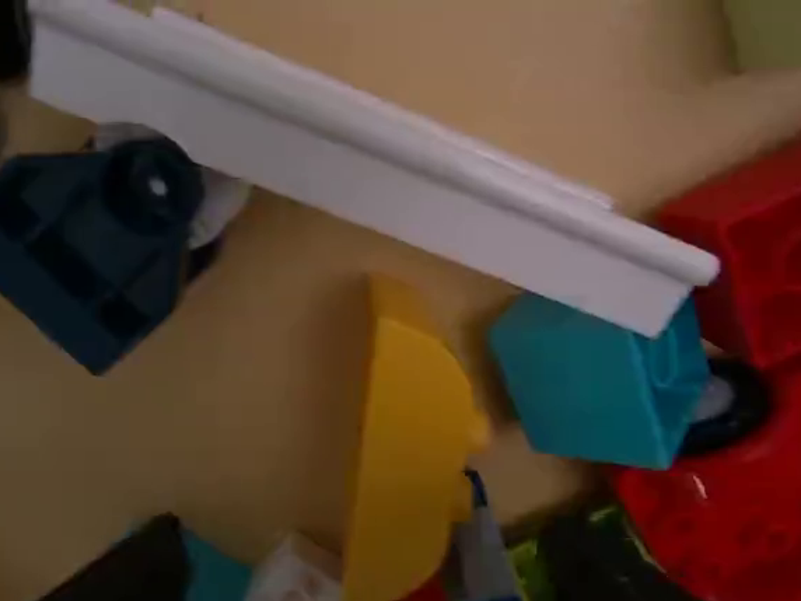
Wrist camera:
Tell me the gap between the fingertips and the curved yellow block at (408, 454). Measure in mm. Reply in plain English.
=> The curved yellow block at (408, 454) sits 17 millimeters from the gripper's fingertips.
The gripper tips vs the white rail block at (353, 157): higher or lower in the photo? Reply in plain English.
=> In the photo, the gripper tips appear lower than the white rail block at (353, 157).
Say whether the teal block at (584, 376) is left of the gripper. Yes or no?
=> no
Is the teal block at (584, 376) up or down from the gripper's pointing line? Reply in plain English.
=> In the gripper's own frame, pointing straight at the teal block at (584, 376) requires the gripper to move up.
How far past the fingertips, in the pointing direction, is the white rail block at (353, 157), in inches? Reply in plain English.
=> Projected onto the approach axis, the distance from the fingertips to the white rail block at (353, 157) comes to 0.3 inches.
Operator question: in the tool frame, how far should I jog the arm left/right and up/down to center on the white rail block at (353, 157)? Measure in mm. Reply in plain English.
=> To line the gripper up with the white rail block at (353, 157) in its own frame, it should move 2 millimeters left and 62 millimeters up.
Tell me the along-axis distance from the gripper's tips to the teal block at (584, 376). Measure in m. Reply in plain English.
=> Measured along the approach axis, the fingertips are short of the teal block at (584, 376) by 0.021 meters.
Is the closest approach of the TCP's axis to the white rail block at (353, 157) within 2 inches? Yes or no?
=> no
